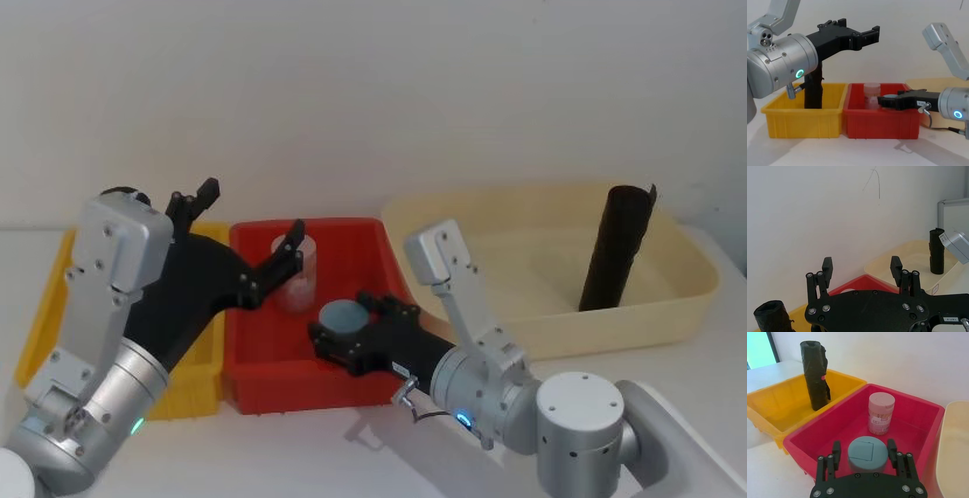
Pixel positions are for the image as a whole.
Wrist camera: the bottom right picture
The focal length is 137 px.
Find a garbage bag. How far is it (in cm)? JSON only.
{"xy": [814, 373], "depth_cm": 29.5}
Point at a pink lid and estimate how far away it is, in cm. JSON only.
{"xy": [881, 402], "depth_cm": 25.3}
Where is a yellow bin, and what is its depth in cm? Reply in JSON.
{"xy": [778, 404], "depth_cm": 34.5}
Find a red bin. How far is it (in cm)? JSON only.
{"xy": [910, 428], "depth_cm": 30.9}
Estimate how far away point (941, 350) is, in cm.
28.8
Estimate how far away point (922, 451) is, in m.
0.182
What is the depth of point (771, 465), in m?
0.240
